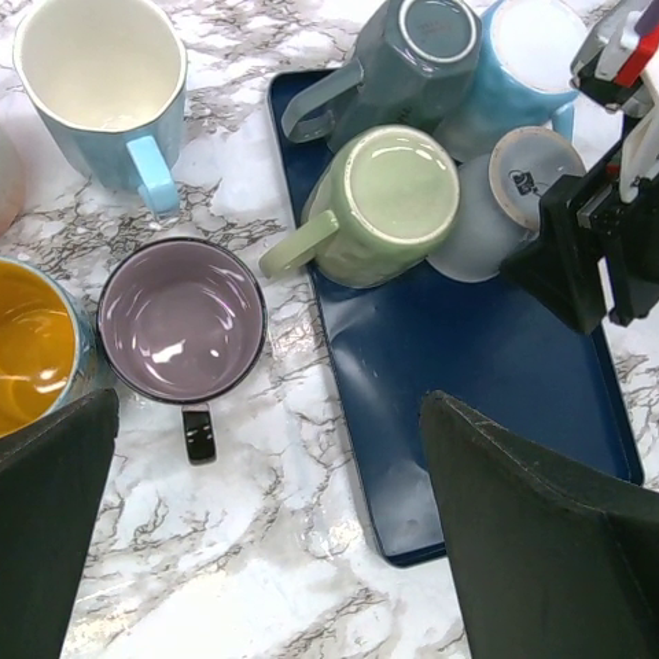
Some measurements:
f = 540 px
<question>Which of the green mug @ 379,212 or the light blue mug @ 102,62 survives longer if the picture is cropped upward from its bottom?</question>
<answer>The light blue mug.</answer>
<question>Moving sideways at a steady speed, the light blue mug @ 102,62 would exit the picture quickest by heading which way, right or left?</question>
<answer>Left.</answer>
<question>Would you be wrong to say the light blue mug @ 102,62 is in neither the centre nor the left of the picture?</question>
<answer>Yes.</answer>
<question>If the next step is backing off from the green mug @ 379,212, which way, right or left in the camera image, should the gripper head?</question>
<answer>Left.</answer>
